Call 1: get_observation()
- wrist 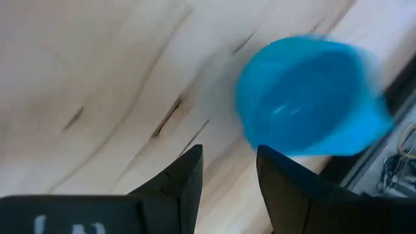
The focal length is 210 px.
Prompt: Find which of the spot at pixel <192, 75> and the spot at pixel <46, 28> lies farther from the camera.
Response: the spot at pixel <192, 75>

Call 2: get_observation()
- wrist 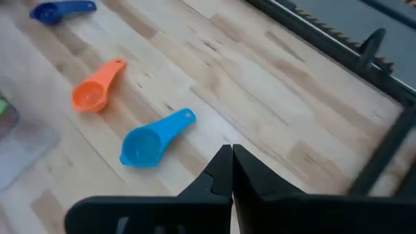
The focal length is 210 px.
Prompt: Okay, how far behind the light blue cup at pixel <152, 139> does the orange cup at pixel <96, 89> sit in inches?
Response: 2.1 inches

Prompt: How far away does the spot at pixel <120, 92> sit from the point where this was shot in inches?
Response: 16.2 inches

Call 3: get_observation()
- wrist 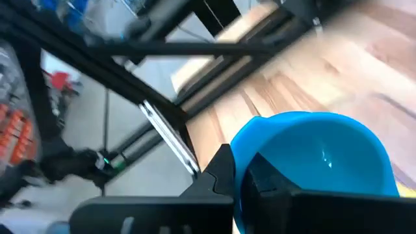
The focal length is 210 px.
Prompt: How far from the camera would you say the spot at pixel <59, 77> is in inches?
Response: 120.6 inches

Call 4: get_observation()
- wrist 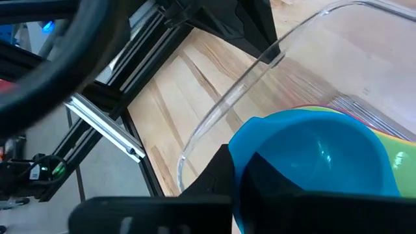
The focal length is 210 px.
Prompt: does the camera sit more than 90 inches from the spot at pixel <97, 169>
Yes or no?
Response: no

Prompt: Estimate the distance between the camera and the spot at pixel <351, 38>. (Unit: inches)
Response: 8.0 inches

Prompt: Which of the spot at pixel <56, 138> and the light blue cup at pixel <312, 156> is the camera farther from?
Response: the spot at pixel <56, 138>

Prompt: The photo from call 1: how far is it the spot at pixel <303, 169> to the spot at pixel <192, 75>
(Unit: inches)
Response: 2.9 inches

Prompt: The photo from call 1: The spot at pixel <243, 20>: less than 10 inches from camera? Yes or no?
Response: yes

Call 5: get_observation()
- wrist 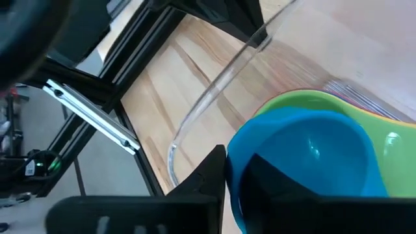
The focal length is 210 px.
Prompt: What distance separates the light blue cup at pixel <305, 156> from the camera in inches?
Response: 4.1 inches

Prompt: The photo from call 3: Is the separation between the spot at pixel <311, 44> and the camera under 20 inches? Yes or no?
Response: yes

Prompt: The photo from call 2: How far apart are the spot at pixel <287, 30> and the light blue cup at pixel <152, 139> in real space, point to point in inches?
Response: 14.1 inches

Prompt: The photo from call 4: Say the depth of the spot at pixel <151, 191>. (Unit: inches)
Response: 11.6 inches

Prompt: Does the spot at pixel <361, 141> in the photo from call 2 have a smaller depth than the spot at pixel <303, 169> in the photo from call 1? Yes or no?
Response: no

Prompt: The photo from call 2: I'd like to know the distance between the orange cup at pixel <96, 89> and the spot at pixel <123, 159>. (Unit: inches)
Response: 6.1 inches

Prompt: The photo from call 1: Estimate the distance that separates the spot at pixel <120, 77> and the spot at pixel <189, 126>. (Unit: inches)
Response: 1.8 inches

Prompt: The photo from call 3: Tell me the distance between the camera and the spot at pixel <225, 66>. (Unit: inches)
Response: 17.3 inches

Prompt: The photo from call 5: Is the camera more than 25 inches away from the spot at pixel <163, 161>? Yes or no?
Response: no

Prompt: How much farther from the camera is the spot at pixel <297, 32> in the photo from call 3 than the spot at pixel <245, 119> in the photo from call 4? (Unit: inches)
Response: 5.2 inches

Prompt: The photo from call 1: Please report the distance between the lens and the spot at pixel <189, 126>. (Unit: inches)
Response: 4.9 inches

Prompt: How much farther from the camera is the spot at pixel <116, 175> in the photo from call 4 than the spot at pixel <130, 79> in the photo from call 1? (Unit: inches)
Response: 53.6 inches

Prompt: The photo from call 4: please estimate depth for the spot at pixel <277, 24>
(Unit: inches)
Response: 10.0 inches

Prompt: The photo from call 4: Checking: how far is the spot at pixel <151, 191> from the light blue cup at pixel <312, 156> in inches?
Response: 9.6 inches

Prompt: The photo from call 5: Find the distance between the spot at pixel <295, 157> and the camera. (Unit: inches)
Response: 4.1 inches

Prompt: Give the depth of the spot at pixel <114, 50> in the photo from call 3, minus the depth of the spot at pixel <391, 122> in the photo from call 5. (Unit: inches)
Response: 5.6 inches

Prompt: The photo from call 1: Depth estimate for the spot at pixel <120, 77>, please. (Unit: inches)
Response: 4.0 inches

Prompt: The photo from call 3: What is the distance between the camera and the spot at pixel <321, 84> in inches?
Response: 12.7 inches

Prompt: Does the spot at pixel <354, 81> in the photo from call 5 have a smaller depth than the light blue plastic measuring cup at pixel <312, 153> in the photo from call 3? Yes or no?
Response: no

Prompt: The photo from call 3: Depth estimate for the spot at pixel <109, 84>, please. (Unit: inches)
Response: 13.1 inches

